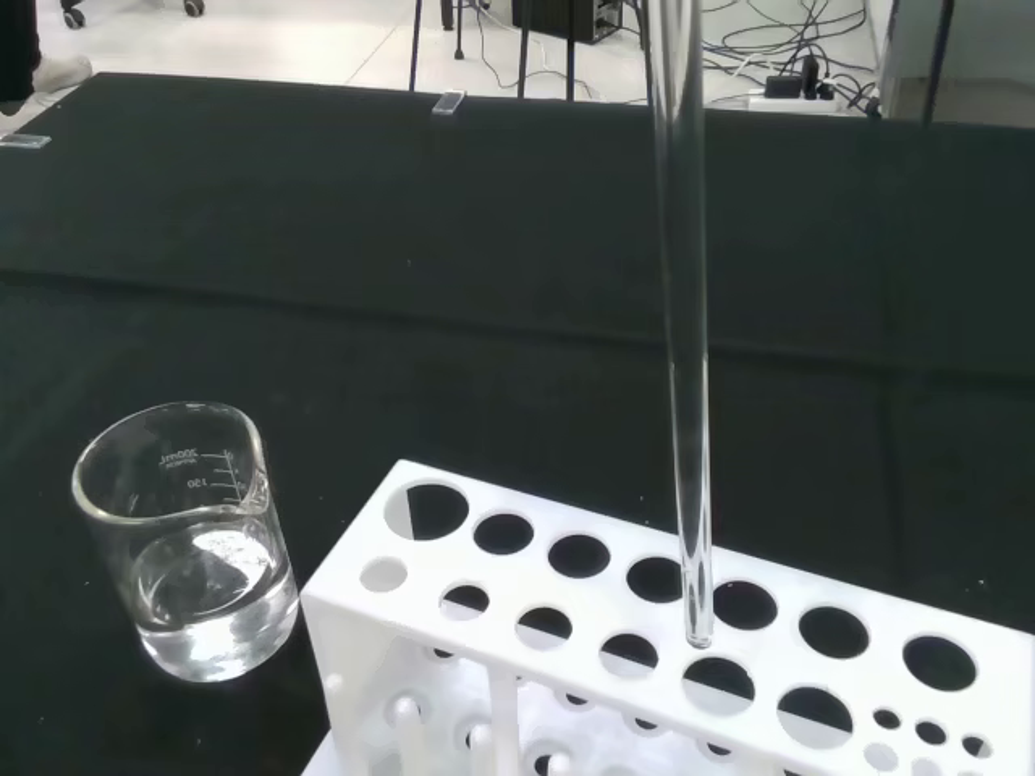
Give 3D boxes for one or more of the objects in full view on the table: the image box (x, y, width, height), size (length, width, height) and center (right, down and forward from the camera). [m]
glass beaker: [71, 403, 227, 279], [0.067, 0.066, 0.099], [-0.130, 0.066, 0.407] m

